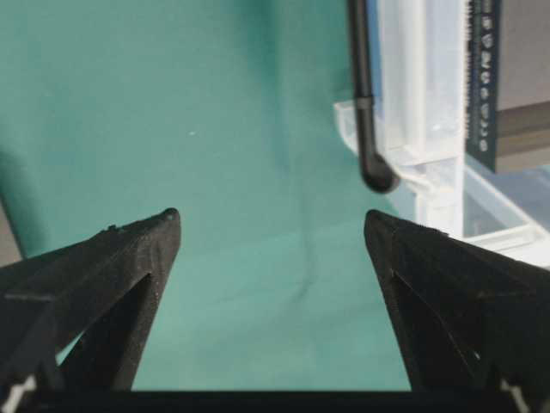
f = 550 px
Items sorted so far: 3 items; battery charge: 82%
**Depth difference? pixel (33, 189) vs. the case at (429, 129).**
5.7 inches

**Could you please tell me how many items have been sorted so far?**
3 items

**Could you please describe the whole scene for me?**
The view looks down on a mostly empty green surface, with two black gripper fingers coming in from the bottom corners. On the right there is a clear and white plastic container beside a dark box with pale printed markings, and a thin black rod with a rounded end hangs over the container's edge. Part of a brownish-grey object is also visible at the left edge.

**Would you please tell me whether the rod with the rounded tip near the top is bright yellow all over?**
No, the rod is black.

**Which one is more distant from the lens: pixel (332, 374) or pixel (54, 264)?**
pixel (332, 374)

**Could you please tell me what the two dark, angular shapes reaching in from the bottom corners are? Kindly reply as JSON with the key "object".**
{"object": "gripper fingers"}

